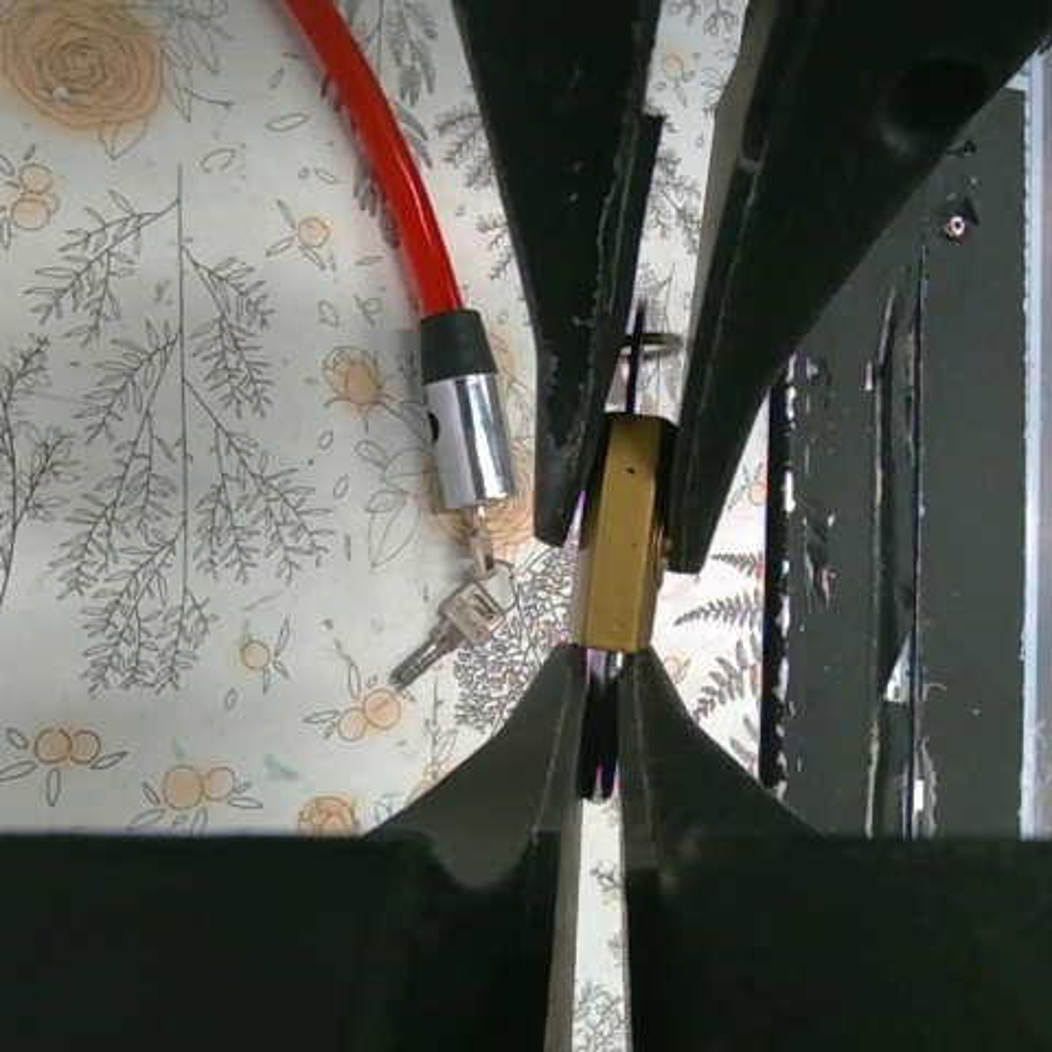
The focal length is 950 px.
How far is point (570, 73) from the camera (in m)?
0.080
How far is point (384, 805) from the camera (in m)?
0.298
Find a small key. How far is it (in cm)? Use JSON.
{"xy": [474, 608], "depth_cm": 30.9}
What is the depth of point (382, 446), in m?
0.301
